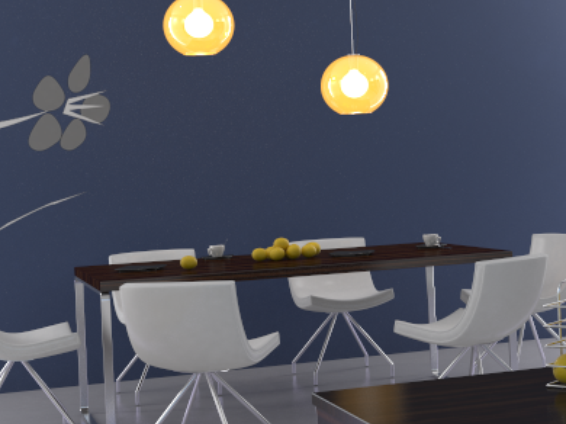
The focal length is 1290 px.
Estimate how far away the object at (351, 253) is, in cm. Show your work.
Endpoints: (329, 253), (374, 251)
Real size ≈ 23.7 cm
Apparent size = √((374 − 329)² + (253 − 251)²) = 45 px
Distance from the camera = focal length × real size ÷ apparent size = 1290 × 23.7 ÷ 45 = 679.4 cm
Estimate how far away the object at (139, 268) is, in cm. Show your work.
Endpoints: (114, 269), (166, 267)
Real size ≈ 25.8 cm
Apparent size = √((166 − 114)² + (269 − 267)²) = 52 px
Distance from the camera = focal length × real size ÷ apparent size = 1290 × 25.8 ÷ 52 = 640.0 cm
